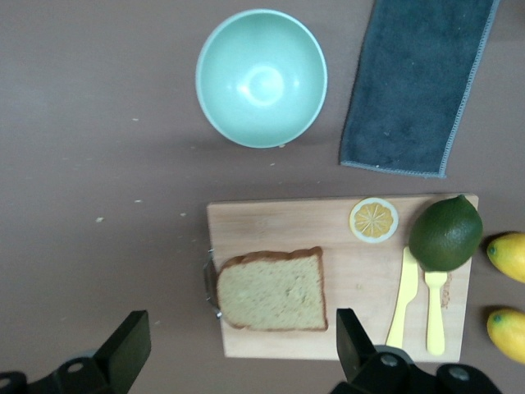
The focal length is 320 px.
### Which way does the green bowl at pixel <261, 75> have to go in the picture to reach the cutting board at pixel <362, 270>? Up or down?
down

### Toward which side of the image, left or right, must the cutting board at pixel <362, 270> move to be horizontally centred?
left

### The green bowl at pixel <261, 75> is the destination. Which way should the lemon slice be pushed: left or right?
left

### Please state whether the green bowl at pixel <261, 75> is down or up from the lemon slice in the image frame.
up

